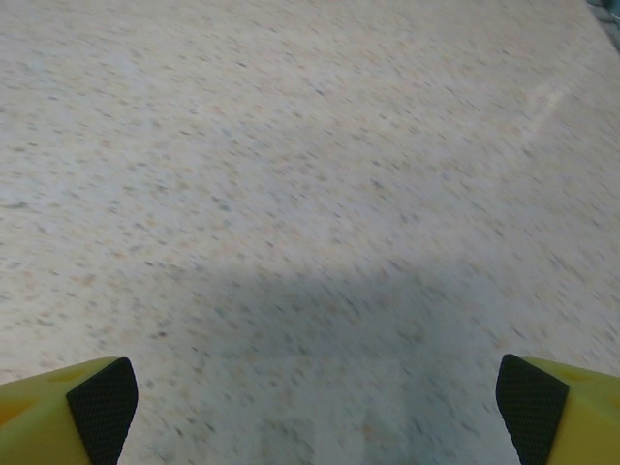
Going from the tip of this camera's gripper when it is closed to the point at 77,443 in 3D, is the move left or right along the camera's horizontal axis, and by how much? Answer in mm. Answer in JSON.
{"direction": "left", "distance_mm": 46}

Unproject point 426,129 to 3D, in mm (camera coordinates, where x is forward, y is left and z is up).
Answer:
(239, -73, 68)

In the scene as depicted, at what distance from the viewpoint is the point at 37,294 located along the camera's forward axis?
0.543 feet

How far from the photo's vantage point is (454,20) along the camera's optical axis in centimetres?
30.6

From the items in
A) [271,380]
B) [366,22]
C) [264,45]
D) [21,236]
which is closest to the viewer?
[271,380]

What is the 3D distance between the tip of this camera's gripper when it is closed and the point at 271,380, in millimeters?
70

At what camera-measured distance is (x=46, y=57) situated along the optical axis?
24.2 cm

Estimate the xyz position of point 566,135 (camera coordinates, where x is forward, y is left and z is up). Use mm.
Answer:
(249, -169, 67)

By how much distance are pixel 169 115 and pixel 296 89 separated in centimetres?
8.2

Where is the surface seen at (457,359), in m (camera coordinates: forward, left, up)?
(0.167, -0.065, -0.055)

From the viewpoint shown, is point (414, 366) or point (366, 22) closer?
point (414, 366)

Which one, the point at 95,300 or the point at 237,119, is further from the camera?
the point at 237,119

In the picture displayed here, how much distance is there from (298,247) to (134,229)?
82mm

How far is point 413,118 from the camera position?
0.797 feet

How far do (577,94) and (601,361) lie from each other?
0.198m

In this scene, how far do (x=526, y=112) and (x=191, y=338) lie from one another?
0.254 m

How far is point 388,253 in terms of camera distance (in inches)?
7.53

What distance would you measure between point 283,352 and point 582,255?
6.59 inches

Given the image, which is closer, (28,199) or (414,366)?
(414,366)

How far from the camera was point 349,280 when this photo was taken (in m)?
0.182

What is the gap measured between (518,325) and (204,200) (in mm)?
167

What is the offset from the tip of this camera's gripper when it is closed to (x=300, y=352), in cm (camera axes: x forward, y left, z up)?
(7.0, 0.6, -1.5)

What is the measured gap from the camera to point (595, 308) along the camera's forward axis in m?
0.186

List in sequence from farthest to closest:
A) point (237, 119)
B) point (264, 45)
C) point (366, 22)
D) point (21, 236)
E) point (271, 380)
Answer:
point (366, 22) → point (264, 45) → point (237, 119) → point (21, 236) → point (271, 380)

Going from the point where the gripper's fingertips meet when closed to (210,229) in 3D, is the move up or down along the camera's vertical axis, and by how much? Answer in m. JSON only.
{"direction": "up", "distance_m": 0.038}

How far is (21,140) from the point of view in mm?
207

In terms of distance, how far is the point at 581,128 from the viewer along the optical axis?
253mm
